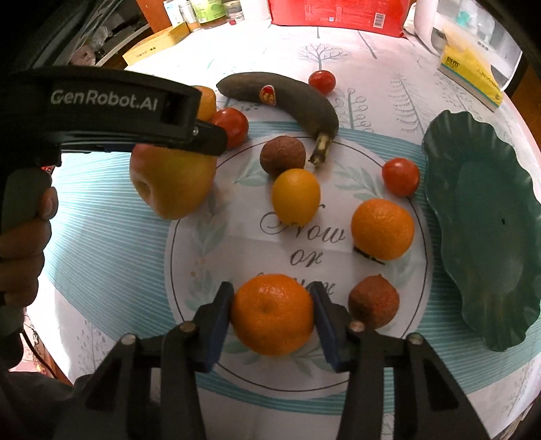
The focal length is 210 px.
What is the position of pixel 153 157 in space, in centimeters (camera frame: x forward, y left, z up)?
(10.2, 7.0, 4.5)

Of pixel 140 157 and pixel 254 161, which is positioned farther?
pixel 254 161

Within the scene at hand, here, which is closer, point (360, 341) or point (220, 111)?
point (360, 341)

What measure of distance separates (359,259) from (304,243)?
0.129 ft

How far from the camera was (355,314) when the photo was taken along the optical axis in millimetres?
105

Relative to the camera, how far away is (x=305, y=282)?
130 millimetres

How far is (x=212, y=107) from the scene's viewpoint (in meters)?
0.15

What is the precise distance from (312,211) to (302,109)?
89 millimetres

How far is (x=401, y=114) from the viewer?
0.16m

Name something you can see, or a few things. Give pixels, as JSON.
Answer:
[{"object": "green plate", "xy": [479, 237]}]

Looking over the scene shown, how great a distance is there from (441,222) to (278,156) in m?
0.12

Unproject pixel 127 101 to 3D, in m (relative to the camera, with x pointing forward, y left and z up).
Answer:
(0.041, 0.043, 0.040)

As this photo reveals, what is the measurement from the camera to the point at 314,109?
14.0cm

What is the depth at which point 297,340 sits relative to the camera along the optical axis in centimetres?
9.4

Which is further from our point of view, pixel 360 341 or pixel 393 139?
pixel 393 139

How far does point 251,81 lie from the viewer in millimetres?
157

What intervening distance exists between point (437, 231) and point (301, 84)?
0.17m

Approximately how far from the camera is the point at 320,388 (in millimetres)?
107
